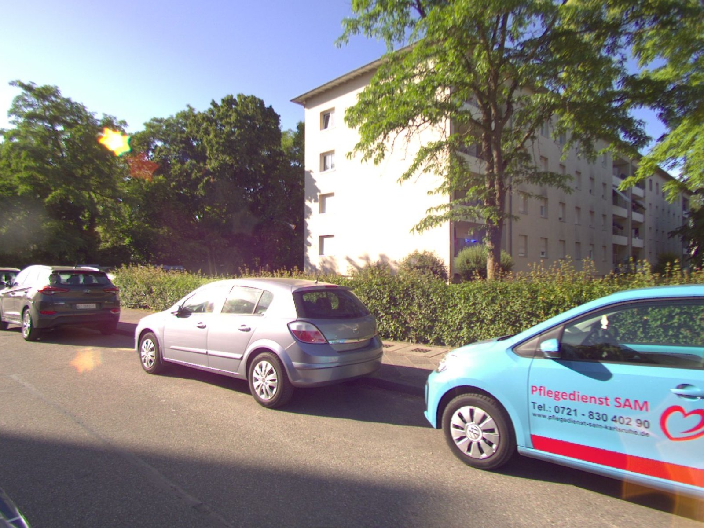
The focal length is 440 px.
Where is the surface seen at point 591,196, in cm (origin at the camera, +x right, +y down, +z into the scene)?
(2005, -548, 3813)

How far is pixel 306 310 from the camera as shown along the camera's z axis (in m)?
4.92

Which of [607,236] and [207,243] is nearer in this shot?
[207,243]

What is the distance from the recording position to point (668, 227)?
59.4 m

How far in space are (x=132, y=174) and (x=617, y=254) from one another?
45430 mm

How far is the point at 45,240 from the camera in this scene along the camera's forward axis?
80.3 feet

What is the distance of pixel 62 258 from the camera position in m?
28.2

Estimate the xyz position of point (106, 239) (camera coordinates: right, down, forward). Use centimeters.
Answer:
(-1926, -184, 3332)

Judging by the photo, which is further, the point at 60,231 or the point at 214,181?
the point at 214,181

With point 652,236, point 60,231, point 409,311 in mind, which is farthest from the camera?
point 652,236

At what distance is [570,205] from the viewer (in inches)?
1363

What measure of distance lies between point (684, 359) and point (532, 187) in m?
7.24

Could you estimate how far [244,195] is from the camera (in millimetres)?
36475

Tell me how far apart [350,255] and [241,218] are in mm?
12171

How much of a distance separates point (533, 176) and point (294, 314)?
756 cm

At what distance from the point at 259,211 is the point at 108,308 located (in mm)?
30729

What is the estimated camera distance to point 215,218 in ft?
136

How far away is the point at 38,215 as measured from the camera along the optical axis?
2440 centimetres

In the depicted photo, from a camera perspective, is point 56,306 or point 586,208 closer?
point 56,306

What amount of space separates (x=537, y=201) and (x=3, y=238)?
27422 millimetres

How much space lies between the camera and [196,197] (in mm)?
33401

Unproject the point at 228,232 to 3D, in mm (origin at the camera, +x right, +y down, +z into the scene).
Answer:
(-9971, -2399, 34638)

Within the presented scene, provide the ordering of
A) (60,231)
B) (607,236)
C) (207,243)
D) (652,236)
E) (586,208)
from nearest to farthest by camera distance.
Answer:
(60,231) → (207,243) → (586,208) → (607,236) → (652,236)
